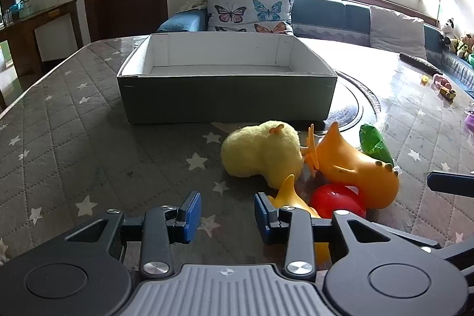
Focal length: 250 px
Operator: If the camera rolled a half turn around its lens axis, which side of the image would the remote be on, right or left?
Robot: left
Operator: If the remote is tapped gently on its left side as the camera sees it, so it shifts a bit, are the yellow plush chick and the remote further apart or closer together afterwards?
Robot: further apart
Operator: Which of the remote or the yellow plush chick would a ball rolled straight from the camera at constant speed hit first, if aimed at each in turn?
Robot: the yellow plush chick
Operator: Sorting items by how far they are from the camera, closest first, does the yellow plush chick come after the remote?
Robot: no
